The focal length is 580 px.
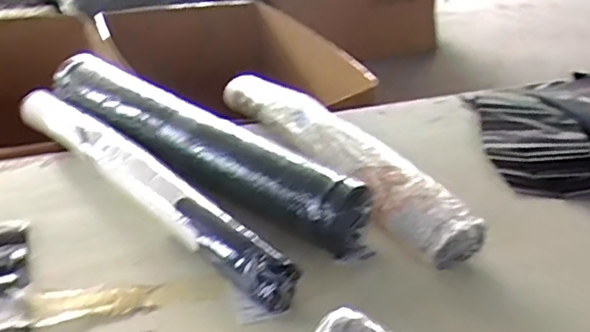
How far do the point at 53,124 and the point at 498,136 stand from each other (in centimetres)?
131.1

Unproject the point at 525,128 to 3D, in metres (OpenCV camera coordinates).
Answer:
(0.735, -0.118, 1.837)

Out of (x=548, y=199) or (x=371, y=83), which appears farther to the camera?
(x=371, y=83)

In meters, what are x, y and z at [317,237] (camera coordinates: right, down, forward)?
(0.037, 0.118, 0.951)

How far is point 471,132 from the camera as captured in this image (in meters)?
1.485

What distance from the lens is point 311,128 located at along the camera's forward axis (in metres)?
1.222

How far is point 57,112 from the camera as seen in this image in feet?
3.932

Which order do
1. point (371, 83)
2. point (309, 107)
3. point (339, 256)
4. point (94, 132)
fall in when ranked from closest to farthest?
point (339, 256), point (94, 132), point (309, 107), point (371, 83)

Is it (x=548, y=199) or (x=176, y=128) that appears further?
(x=548, y=199)

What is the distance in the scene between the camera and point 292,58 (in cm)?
222.9

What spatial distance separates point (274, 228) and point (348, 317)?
29.5cm

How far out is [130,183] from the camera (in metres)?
1.018

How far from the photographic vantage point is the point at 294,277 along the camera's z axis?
32.03 inches

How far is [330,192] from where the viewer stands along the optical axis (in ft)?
2.960

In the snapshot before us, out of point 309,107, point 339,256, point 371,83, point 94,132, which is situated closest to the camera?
point 339,256

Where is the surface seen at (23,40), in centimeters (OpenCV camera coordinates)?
(-79.3, -36.7, 168.3)

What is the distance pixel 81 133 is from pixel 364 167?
536mm

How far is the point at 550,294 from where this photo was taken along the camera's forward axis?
142.5 centimetres

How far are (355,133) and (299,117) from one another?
12.9cm

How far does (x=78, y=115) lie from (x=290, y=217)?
0.512 m

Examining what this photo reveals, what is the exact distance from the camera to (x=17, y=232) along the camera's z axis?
91.3 cm

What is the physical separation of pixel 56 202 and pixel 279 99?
53.9cm

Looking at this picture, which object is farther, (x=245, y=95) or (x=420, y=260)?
(x=245, y=95)
